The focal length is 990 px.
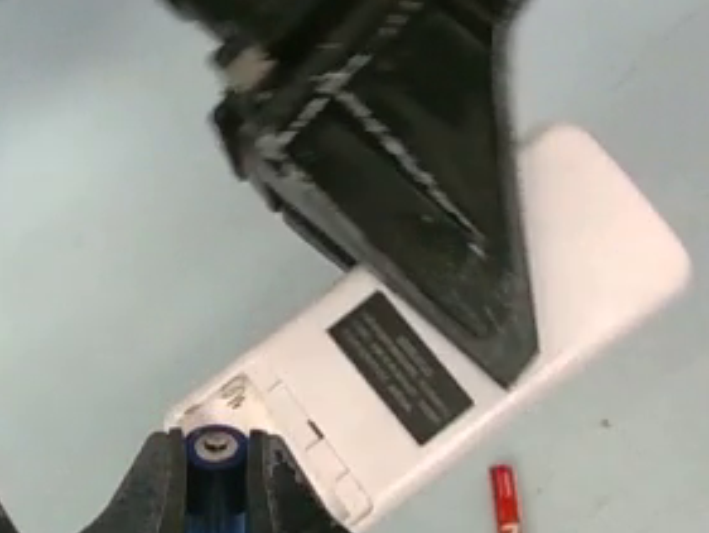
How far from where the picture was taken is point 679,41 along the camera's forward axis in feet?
1.871

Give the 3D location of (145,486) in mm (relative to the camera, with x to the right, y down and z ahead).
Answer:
(-25, 26, 114)

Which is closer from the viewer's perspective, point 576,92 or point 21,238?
point 21,238

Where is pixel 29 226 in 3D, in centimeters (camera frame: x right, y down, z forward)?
(-16.2, -2.0, 47.7)

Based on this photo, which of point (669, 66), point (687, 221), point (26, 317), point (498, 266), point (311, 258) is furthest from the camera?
point (669, 66)

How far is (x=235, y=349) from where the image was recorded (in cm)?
46.0

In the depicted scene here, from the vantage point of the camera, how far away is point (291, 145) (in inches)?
9.36

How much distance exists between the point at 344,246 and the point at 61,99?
1.033ft

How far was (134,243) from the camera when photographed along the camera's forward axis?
1.571ft

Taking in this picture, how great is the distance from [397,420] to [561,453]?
0.227 metres

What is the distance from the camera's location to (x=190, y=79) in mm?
524

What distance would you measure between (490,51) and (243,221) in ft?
0.864

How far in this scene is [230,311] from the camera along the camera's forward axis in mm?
469

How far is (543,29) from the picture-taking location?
56.5 cm

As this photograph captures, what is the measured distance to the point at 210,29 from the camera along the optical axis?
10.56 inches

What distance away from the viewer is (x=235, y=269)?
1.571ft

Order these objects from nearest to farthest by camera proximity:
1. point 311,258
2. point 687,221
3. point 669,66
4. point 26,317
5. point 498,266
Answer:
point 498,266, point 26,317, point 311,258, point 687,221, point 669,66

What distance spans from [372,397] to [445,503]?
0.670ft

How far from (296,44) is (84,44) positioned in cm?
32.6

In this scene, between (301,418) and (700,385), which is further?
(700,385)

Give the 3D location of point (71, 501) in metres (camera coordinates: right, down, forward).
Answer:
(-0.125, 0.104, 0.420)
